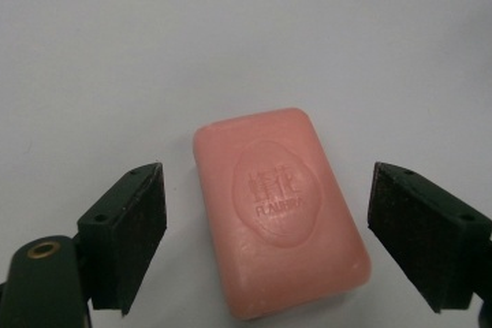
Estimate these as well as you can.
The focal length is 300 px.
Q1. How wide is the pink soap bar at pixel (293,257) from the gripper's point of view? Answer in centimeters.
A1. Just about 5.0cm.

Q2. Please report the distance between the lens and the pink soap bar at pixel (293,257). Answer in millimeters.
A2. I'd say 99mm.

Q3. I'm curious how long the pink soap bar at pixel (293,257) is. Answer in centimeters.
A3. close to 7.2cm

